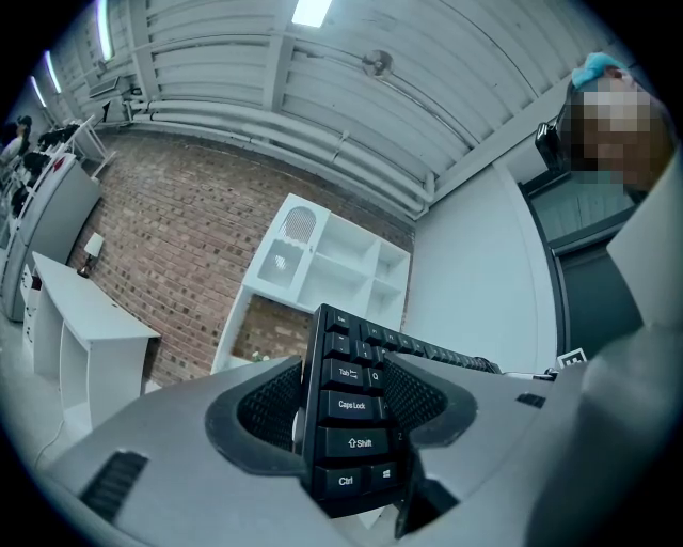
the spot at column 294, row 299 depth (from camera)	0.82 meters
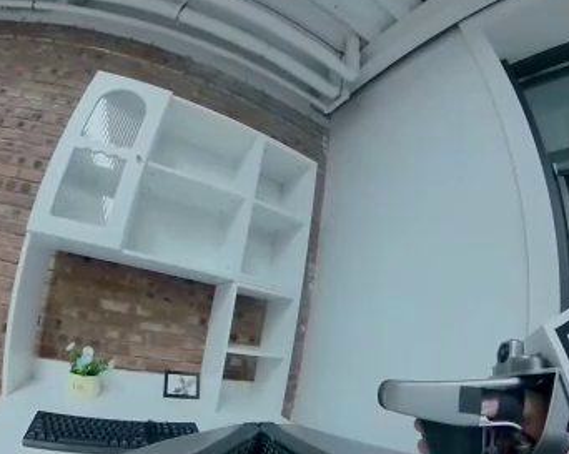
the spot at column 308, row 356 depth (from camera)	1.28 meters
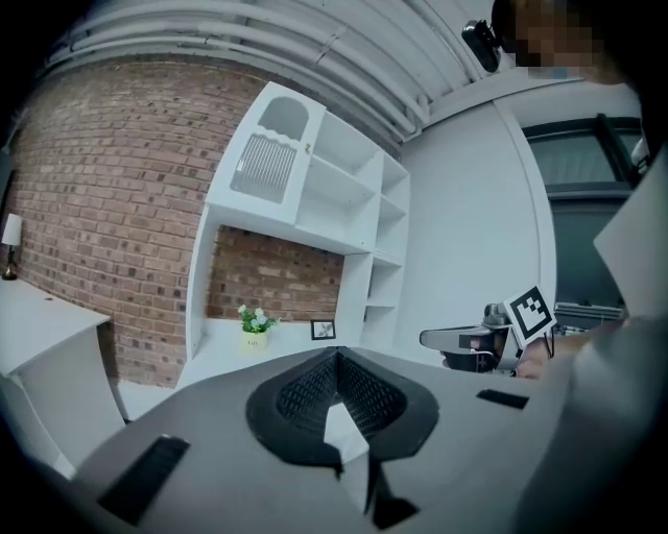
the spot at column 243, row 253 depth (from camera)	0.72 meters
